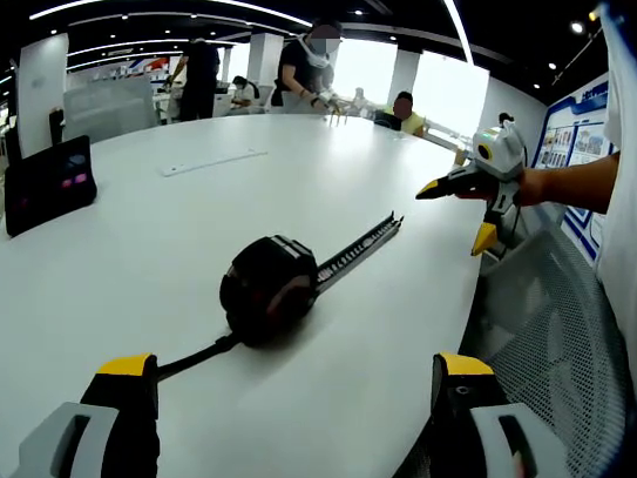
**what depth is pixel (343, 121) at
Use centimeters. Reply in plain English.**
Pixel (343, 121) sits 152.4 cm from the camera.

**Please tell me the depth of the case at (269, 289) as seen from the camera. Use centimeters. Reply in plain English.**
In camera coordinates, the case at (269, 289) has a depth of 17.0 cm.

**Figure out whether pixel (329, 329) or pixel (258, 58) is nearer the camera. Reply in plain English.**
Looking at pixel (258, 58) and pixel (329, 329), what sits nearer the lens is pixel (329, 329).

